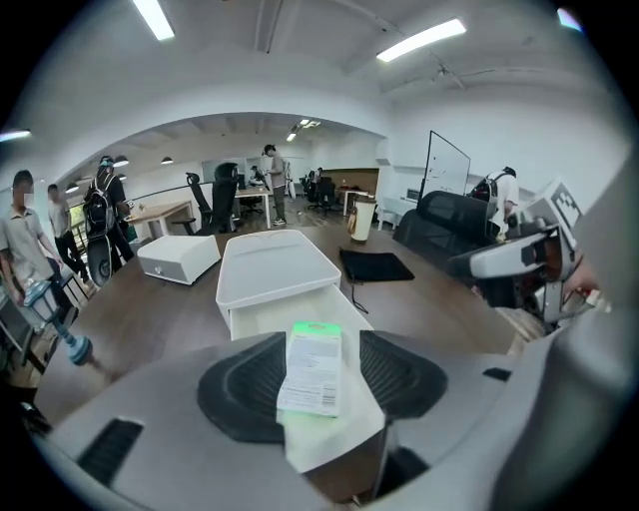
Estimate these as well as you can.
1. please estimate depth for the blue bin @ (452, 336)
The camera can't see the blue bin from here.
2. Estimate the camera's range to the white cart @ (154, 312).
I can't see the white cart here.
